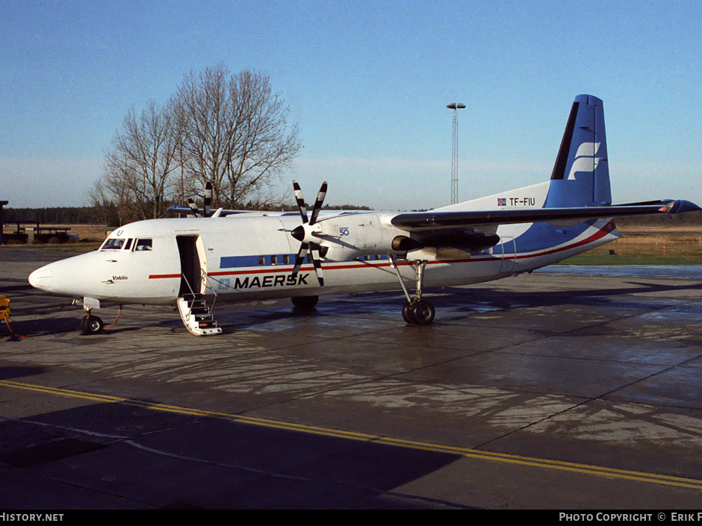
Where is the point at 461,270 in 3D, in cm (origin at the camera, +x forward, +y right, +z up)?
(2225, 378, -25)

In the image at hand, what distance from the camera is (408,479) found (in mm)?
7810

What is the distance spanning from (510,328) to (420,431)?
10.7 m

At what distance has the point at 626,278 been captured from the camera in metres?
35.6

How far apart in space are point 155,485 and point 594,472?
5.29m

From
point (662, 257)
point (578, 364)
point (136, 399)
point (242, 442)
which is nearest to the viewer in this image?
point (242, 442)

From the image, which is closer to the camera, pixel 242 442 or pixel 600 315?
pixel 242 442

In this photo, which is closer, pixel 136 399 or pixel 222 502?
pixel 222 502

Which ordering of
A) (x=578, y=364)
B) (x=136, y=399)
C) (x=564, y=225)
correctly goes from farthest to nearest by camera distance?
(x=564, y=225), (x=578, y=364), (x=136, y=399)

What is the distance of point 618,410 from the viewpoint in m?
10.9

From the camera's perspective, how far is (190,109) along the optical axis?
49394mm

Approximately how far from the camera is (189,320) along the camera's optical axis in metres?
18.4

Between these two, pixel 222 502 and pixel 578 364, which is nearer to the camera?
pixel 222 502

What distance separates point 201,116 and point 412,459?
145ft

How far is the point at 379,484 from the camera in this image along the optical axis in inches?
301

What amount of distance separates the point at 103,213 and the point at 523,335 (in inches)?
2070

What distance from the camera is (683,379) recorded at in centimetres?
1310

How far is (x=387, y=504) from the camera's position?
7.06m

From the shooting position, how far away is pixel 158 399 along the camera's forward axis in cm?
1185

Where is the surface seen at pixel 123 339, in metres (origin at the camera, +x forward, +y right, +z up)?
(18.36, -6.36, -2.13)

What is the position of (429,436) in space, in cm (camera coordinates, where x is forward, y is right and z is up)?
(953, 115, -254)

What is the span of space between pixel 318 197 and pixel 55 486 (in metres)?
11.8

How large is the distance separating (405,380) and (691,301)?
18019 millimetres
